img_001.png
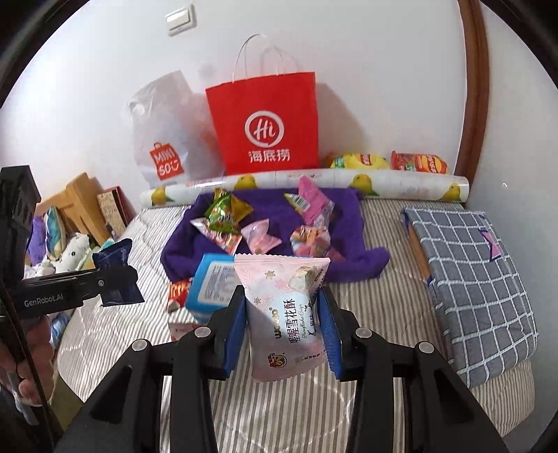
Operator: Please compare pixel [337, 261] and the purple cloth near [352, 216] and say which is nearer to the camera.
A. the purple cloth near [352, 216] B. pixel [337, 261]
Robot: B.
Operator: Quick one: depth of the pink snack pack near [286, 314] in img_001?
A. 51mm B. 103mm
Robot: B.
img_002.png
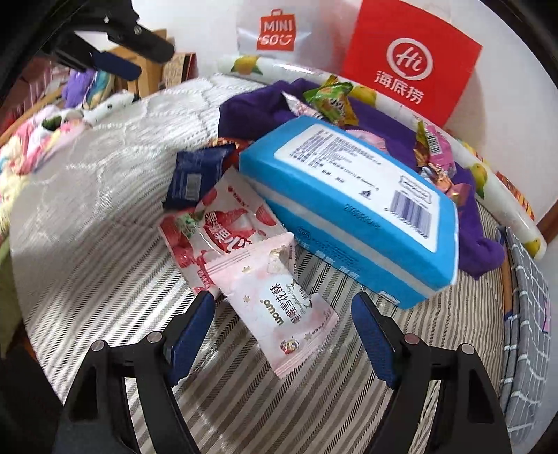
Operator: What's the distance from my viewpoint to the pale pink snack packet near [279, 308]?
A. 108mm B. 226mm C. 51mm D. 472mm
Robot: A.
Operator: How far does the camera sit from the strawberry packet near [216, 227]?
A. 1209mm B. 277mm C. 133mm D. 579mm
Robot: C.
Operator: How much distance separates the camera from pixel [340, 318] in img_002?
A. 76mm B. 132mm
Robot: B.
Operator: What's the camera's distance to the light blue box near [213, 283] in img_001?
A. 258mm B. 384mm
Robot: A.
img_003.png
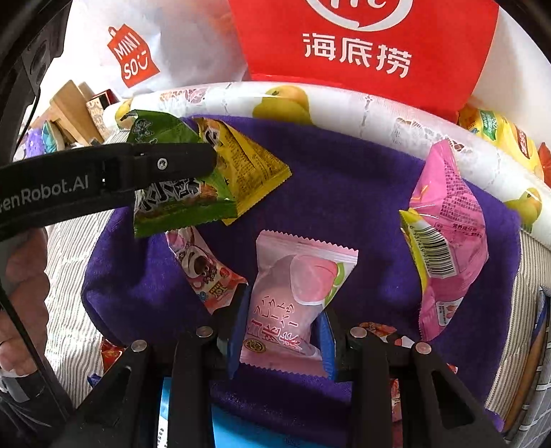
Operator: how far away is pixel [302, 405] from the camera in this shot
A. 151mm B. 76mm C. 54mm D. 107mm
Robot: D.
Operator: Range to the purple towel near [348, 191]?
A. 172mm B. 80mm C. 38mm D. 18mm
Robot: A.
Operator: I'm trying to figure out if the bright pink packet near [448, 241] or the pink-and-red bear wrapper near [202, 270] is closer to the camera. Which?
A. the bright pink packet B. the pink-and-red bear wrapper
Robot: A.
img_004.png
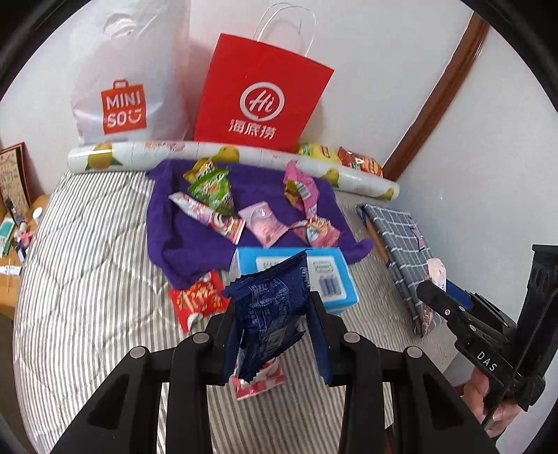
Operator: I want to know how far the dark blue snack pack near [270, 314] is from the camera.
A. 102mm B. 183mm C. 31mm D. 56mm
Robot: A.
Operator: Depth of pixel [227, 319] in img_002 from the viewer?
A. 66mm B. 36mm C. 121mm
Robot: C.
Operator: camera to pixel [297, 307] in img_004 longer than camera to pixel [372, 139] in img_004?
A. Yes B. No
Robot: B.
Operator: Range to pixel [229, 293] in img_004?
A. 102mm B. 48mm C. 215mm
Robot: A.
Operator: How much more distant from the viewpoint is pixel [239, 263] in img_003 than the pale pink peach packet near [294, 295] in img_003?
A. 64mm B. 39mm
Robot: A.
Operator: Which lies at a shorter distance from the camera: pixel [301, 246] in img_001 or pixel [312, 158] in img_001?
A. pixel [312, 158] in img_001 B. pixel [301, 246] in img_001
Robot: B.
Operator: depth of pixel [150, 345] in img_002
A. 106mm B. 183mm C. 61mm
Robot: C.
